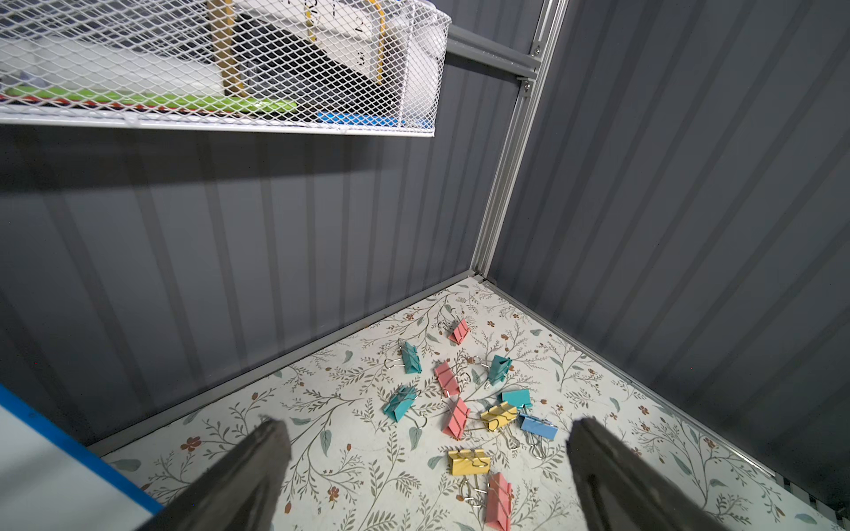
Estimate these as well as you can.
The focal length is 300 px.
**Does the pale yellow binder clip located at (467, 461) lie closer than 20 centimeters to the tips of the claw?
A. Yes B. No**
B

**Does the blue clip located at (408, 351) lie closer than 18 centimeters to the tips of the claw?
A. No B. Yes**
A

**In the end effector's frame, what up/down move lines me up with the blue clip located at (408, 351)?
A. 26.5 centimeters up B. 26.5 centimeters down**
B

